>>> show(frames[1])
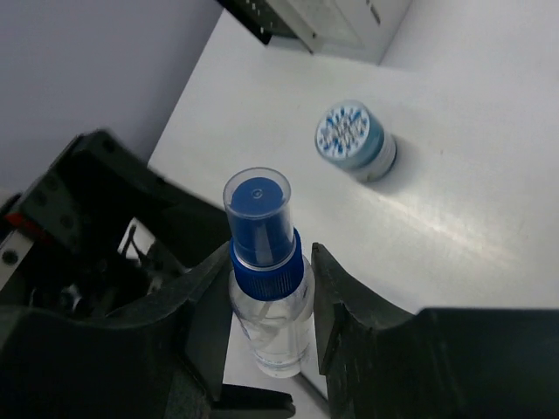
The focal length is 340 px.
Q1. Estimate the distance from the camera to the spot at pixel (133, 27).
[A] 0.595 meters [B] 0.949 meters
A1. A

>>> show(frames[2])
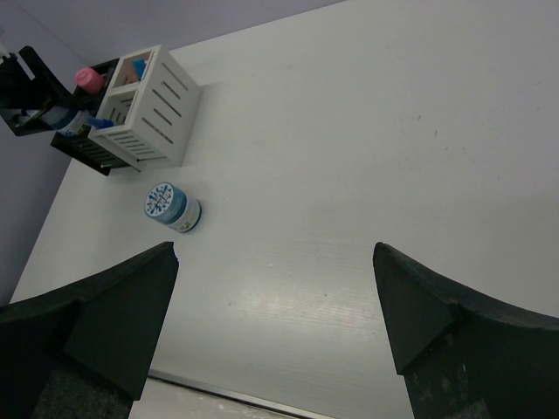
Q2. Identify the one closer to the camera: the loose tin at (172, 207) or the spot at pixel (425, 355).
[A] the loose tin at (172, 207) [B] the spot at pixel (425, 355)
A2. B

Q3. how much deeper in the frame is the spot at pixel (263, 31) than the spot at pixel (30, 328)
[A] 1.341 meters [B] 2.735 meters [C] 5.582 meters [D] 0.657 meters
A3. D

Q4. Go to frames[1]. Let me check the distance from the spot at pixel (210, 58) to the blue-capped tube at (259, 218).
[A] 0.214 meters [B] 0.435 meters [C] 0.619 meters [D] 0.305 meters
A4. C

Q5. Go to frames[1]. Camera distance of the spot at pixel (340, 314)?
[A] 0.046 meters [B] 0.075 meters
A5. B

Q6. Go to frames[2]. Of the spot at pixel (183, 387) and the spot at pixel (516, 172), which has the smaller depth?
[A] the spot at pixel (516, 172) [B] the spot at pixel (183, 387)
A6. A

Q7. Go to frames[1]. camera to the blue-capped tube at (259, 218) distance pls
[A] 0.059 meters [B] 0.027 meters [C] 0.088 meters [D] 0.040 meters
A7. C

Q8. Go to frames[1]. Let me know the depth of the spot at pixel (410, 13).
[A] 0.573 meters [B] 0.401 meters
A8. B

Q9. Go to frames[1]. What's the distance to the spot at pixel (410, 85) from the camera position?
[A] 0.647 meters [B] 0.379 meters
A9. B

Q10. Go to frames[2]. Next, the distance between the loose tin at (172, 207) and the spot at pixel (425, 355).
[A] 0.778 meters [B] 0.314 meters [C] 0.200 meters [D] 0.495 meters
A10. D

